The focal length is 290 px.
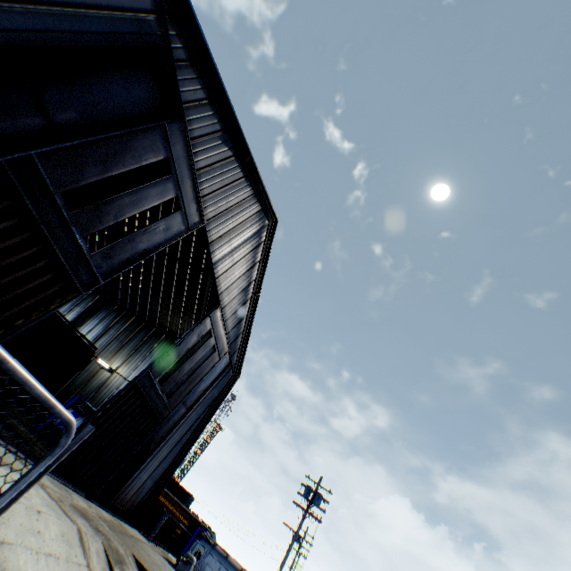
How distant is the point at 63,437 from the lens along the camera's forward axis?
210cm

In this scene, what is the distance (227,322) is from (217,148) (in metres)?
10.9

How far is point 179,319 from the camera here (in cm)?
2573

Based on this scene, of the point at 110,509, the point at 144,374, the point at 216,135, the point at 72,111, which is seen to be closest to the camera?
the point at 72,111

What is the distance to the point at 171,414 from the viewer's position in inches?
698

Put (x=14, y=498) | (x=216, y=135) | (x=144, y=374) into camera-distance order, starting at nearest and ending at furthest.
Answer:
(x=14, y=498)
(x=216, y=135)
(x=144, y=374)

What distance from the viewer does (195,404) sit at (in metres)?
19.5

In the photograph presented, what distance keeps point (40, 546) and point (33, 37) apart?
39.6 feet

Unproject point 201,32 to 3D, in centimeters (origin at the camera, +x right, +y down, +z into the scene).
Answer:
(-306, -918, 1036)

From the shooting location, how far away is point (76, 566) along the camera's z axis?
24.3 feet

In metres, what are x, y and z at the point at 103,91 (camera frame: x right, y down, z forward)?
(-5.81, -6.21, 9.14)

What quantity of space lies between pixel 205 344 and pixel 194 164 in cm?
1066

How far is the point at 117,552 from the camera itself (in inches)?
399

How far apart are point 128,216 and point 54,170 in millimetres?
2649

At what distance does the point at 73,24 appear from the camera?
761cm

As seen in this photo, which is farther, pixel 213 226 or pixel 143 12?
pixel 213 226

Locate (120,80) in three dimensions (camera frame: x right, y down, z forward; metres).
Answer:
(-5.45, -6.77, 9.45)

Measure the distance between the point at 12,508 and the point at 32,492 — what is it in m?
2.03

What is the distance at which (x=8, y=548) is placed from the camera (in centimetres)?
556

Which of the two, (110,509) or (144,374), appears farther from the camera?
(110,509)

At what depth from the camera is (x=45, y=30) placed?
23.6ft

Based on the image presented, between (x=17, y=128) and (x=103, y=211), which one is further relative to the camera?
(x=103, y=211)

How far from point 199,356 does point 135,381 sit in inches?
177
